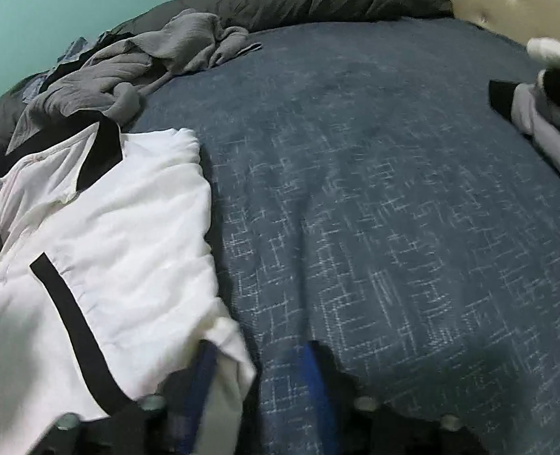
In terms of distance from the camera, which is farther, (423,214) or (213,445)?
(423,214)

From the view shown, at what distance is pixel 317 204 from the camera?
179 millimetres

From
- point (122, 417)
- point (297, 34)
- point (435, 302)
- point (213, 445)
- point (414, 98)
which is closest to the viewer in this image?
point (122, 417)

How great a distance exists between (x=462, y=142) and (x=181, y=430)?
0.866ft

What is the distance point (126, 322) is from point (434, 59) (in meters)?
0.500

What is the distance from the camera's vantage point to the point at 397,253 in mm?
148

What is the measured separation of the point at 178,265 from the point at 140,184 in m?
0.091

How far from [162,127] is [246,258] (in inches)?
9.46

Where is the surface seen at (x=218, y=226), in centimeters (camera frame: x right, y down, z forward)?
(-3.9, -0.1, 18.1)

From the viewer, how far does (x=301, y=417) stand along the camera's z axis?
0.330 feet

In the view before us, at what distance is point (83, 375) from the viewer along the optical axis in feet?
0.370

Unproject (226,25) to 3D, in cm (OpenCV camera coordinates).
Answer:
(-10.7, -46.7, 53.6)

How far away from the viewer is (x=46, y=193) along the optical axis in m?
0.262

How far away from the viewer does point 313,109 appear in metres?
0.264

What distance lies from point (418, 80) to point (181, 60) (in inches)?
15.41

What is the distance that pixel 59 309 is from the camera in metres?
0.145

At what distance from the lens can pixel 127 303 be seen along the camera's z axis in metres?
0.140

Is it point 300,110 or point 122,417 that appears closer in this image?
point 122,417

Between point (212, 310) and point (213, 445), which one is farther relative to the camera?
point (212, 310)

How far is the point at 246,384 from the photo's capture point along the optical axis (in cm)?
10.9

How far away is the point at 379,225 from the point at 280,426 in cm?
11.9

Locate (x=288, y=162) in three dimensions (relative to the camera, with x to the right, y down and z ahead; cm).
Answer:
(0.6, -4.8, 21.0)

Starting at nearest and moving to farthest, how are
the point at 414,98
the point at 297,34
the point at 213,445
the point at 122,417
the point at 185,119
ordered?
the point at 122,417
the point at 213,445
the point at 414,98
the point at 185,119
the point at 297,34
